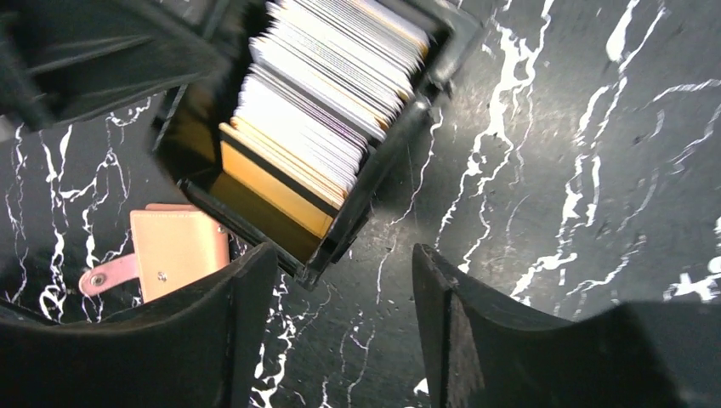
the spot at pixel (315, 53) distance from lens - 7.8 in
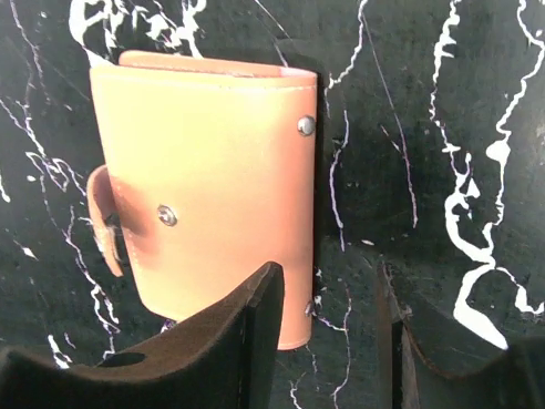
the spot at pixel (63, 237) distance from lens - 9.4 in
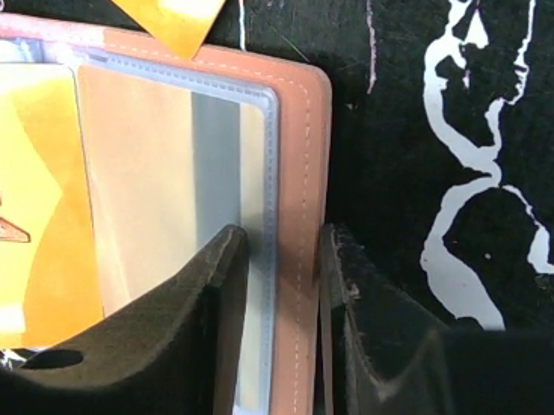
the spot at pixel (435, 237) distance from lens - 5.6 in
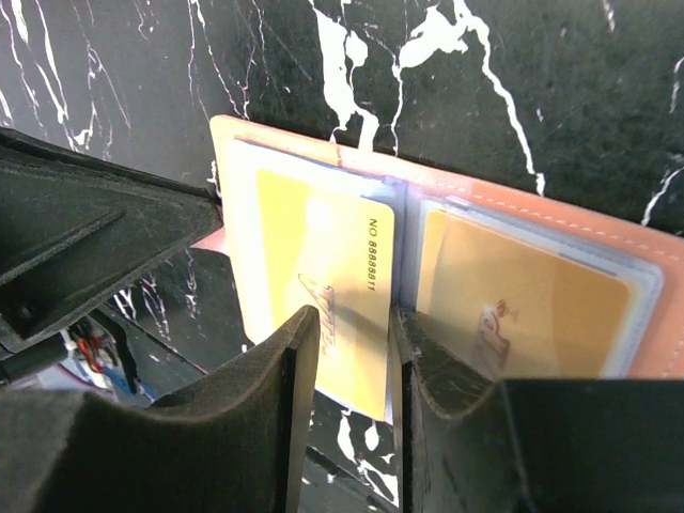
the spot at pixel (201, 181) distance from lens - 8.0 in
